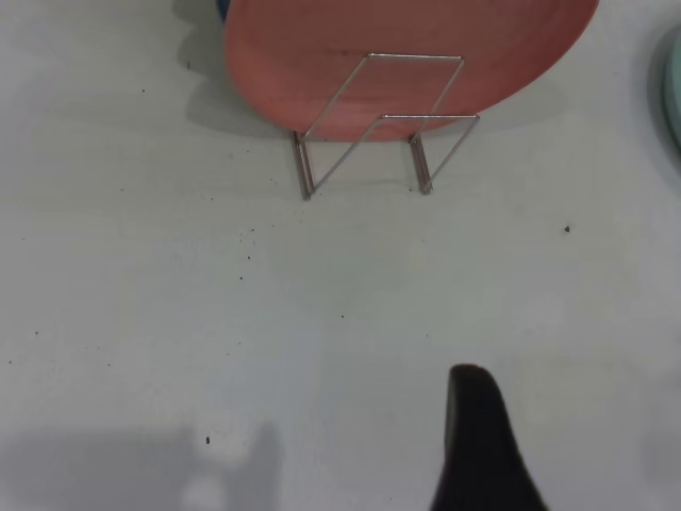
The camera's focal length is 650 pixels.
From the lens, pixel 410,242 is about 36.8 cm away.
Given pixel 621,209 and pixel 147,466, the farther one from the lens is pixel 621,209.
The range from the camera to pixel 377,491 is 32.0 cm.
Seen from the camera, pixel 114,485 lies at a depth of 29.9 cm.
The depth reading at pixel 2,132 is 33.0 cm.
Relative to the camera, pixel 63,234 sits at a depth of 32.4 cm.
